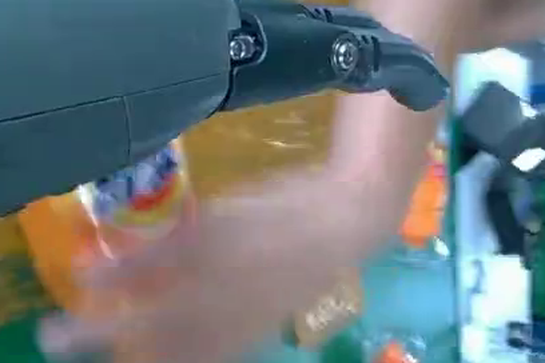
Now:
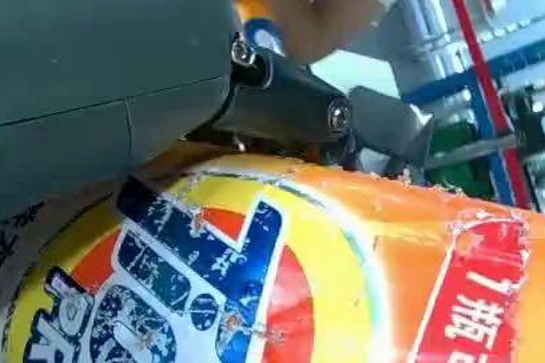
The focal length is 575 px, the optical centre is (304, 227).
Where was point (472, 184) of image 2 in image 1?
out of view
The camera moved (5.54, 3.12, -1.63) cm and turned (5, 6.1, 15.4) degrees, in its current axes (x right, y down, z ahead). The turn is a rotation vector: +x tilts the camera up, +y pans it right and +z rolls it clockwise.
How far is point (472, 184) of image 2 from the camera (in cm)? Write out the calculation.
Same point in image 1: out of view, so can't triangulate
Depth by eye ≈ 247.0 cm
